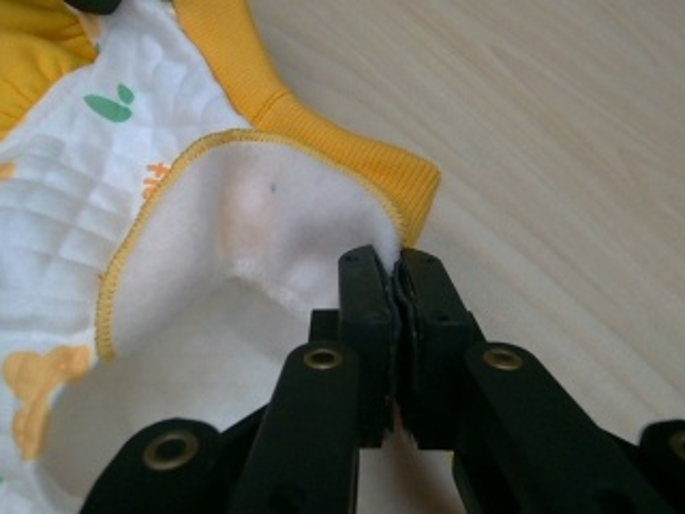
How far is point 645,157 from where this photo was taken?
0.631 feet

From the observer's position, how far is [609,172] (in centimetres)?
18.9

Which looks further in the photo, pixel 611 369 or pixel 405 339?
pixel 611 369

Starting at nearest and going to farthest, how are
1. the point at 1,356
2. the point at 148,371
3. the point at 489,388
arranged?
the point at 489,388 → the point at 1,356 → the point at 148,371

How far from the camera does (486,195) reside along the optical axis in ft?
0.603

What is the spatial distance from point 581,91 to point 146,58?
0.179 meters

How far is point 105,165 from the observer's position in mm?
114

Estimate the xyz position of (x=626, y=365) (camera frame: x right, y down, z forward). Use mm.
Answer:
(99, 38, 160)

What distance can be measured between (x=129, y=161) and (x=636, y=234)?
0.590ft

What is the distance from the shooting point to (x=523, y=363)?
6.9 cm

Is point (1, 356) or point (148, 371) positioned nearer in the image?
point (1, 356)

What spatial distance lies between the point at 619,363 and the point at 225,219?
0.465 ft

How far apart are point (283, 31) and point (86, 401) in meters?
0.173

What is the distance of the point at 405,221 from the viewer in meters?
0.098

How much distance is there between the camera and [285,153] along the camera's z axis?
0.321 feet

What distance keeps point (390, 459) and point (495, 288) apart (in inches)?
2.78

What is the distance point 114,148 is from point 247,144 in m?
0.040

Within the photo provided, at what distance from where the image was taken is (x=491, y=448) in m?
0.060

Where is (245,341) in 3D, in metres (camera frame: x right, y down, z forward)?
(-0.033, 0.029, 0.159)

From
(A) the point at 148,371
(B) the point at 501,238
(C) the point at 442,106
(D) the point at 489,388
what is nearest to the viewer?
(D) the point at 489,388

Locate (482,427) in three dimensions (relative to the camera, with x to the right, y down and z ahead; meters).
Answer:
(0.019, 0.024, 0.064)

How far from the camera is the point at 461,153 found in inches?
7.52

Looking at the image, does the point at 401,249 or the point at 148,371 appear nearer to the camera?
the point at 401,249
